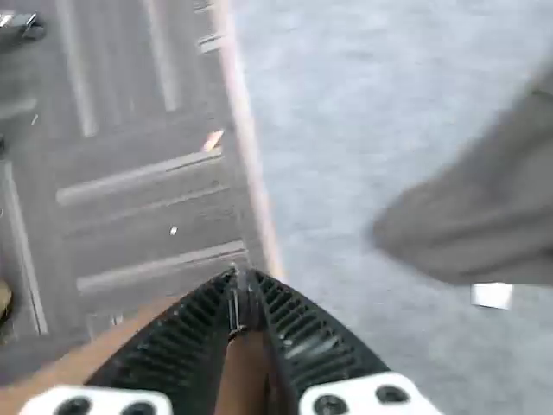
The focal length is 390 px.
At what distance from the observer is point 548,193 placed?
20.8 cm

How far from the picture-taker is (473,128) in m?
0.21

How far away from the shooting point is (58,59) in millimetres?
243

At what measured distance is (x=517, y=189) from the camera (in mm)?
210

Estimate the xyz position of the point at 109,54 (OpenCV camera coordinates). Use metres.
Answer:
(-0.095, -0.089, 0.238)

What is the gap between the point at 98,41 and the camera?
239 mm

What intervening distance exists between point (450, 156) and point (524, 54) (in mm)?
64

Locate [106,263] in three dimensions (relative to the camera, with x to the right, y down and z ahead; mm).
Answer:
(-101, 38, 248)

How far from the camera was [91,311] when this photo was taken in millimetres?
252

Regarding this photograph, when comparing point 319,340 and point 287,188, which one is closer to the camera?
point 319,340

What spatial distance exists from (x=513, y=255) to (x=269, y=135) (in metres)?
0.15

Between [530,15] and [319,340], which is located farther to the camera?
[530,15]

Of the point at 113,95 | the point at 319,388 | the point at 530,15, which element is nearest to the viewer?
the point at 319,388

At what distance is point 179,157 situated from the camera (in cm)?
23.7

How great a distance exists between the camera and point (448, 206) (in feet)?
0.71

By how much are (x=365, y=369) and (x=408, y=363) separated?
16.2cm

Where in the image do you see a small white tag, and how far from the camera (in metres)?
(492, 296), 0.215 metres

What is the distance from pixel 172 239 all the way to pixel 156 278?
0.087 ft

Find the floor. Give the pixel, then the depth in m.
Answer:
(130, 130), 0.240 m
